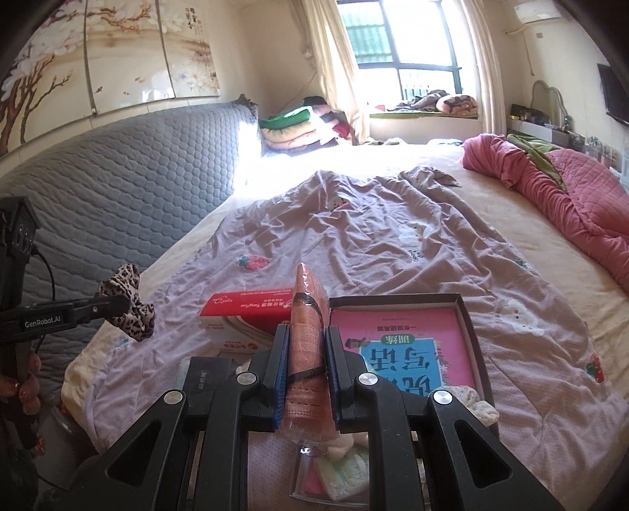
What's the front-to-back distance from the surface at (482, 382) to the surface at (211, 127), relative to the camera? Tell me briefly. Answer: 911 mm, approximately.
Depth estimate for the surface at (187, 306), please. Tell me briefly. Answer: Estimated at 506 mm.
What's the distance between the surface at (482, 382) and the surface at (187, 306)? Tell me briefly. Answer: Best guess: 578 mm.
The surface at (254, 311) — depth? Tell me briefly. Answer: Around 343 mm.
Please estimate how far the surface at (211, 127) lies from the surface at (254, 311). Answer in a sentence. Answer: My estimate is 1273 mm.
Estimate how far the surface at (490, 340) lies from the surface at (461, 339) in the physical scene. Answer in a sentence. Answer: My estimate is 55 mm.
How much distance separates the camera from the surface at (123, 384)? Answer in a sentence. Answer: Its depth is about 330 mm.
Find the depth of the surface at (461, 339). Answer in a sentence. Answer: The camera is 305 mm from the surface at (461, 339).
